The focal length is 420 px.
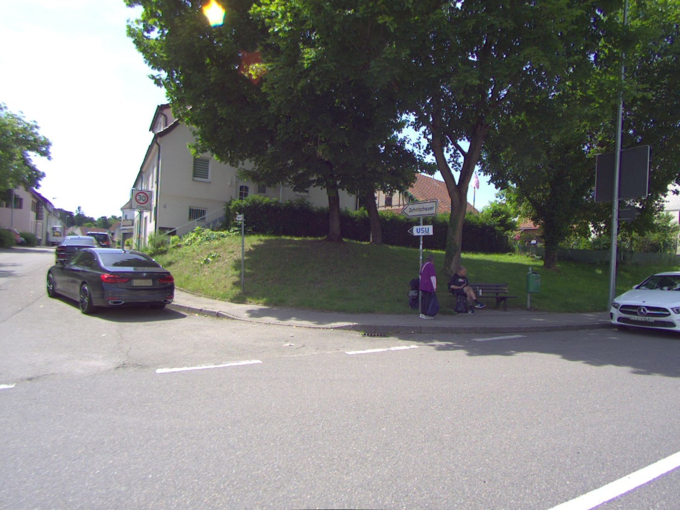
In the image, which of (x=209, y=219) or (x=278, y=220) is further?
(x=209, y=219)

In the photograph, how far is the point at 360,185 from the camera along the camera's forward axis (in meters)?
18.5

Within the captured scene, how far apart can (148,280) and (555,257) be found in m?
22.0

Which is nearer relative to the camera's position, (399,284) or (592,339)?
(592,339)

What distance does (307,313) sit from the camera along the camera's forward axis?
10639mm

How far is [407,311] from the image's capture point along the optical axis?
1081 cm

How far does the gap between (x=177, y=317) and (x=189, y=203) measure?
46.0ft

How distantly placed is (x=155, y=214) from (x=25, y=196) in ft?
158

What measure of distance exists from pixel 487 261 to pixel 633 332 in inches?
411

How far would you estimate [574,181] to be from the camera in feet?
61.7

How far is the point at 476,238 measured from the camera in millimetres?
26647

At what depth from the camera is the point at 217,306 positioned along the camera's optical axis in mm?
10693

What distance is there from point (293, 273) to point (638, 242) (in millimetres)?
22397

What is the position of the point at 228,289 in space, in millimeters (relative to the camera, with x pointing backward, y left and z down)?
(-12836, 3411, 1015)

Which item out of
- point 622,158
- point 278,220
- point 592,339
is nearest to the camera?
point 592,339

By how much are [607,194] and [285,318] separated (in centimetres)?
1079

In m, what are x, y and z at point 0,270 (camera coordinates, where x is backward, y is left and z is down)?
(-16.35, 13.26, 0.59)

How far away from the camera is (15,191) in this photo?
47655mm

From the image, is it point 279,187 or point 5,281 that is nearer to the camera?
point 5,281

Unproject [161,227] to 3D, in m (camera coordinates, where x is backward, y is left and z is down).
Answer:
(-19.80, 8.45, -1.25)

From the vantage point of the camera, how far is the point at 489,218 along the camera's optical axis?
86.6 ft

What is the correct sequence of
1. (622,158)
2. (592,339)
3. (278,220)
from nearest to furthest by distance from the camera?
(592,339) < (622,158) < (278,220)

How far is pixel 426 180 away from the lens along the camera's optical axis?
5664 cm
